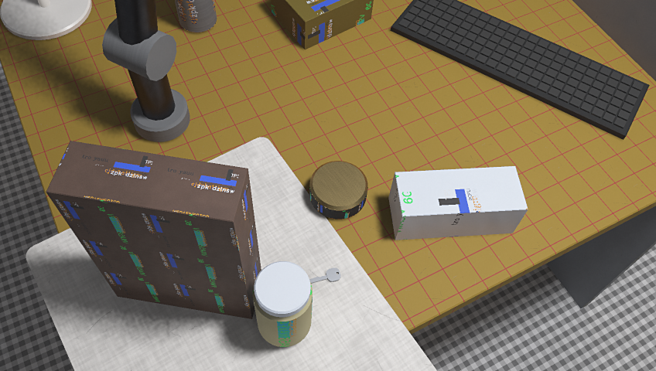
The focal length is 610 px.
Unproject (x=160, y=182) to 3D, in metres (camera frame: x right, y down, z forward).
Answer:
(-0.164, -0.003, 0.600)

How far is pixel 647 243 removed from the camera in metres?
1.24

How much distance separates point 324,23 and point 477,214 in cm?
43.6

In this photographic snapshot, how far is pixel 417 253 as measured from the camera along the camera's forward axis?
0.87 metres

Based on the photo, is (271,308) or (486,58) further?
(486,58)

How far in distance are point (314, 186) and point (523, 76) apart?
1.393 ft

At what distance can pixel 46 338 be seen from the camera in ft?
4.74

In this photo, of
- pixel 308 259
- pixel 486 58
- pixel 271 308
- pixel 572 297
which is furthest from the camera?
pixel 572 297

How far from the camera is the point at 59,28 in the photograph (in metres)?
1.06

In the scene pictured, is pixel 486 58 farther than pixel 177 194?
Yes

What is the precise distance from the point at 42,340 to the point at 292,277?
1.00 meters

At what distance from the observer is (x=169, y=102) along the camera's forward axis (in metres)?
0.92

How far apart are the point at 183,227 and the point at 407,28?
0.65 meters

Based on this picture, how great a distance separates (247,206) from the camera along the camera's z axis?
64.2 centimetres

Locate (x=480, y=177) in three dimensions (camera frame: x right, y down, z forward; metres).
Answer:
(0.213, -0.011, 0.859)

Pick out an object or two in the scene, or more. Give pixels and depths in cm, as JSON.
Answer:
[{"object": "can", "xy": [338, 189], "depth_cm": 88.2}, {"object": "jar", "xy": [283, 303], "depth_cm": 69.6}, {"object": "key", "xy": [329, 276], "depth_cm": 84.5}, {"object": "keyboard", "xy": [525, 62], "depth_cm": 105.7}]

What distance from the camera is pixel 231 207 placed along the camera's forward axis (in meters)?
0.59

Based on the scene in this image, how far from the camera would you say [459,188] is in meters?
0.85
